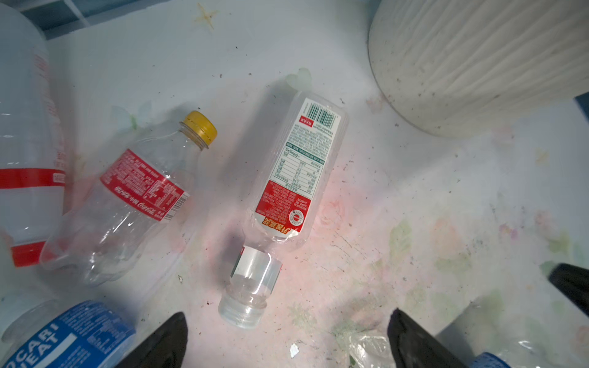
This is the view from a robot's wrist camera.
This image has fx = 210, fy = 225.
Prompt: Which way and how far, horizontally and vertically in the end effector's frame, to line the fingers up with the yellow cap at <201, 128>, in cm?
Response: Move the gripper 8.0 cm left and 5.6 cm up.

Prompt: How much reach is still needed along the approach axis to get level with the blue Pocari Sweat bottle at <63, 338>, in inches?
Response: Something like 1.0 in.

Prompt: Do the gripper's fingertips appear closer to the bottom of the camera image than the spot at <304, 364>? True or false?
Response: False.

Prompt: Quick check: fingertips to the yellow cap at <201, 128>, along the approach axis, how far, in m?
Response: 0.134 m along the approach axis.

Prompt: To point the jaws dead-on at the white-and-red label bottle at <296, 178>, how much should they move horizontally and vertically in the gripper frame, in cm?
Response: Shift 0.7 cm right and 2.1 cm up.

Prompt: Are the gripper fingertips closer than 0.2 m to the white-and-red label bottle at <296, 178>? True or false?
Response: True

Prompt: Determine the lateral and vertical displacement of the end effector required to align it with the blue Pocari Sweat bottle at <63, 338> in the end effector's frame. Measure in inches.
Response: Move 6.2 in left and 2.3 in down.

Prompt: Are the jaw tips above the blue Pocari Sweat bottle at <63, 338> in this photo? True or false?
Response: True.

